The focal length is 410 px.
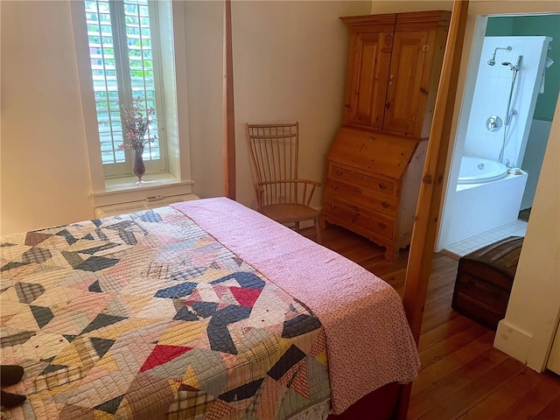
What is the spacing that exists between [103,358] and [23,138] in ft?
6.27

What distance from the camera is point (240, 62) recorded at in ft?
10.4

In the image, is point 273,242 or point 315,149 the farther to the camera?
point 315,149

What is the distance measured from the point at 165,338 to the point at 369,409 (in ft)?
2.88

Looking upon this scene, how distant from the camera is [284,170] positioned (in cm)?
360

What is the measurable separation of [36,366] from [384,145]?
278 cm

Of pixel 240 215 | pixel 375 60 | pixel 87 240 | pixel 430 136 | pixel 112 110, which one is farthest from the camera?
pixel 375 60

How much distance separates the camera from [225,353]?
3.89ft

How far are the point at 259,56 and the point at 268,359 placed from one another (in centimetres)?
259

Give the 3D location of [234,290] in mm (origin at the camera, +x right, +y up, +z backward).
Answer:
(-165, -288, -1490)

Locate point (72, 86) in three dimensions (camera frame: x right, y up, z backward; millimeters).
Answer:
(-1277, 761, -2545)

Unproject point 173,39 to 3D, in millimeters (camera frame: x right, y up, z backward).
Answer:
(-710, 1137, -2768)

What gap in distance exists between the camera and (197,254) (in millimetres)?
1759

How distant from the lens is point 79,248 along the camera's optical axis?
1.78 meters

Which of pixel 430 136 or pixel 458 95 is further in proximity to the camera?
pixel 458 95

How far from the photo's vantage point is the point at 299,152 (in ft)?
12.1

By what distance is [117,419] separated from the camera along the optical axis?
3.26 ft

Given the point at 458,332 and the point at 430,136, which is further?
the point at 458,332

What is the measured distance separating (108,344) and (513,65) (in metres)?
4.40

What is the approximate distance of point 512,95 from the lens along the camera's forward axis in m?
4.14

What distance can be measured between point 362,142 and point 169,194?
163 centimetres

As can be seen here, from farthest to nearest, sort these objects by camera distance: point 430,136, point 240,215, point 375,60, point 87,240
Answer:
1. point 375,60
2. point 240,215
3. point 87,240
4. point 430,136

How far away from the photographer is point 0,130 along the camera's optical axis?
2424mm
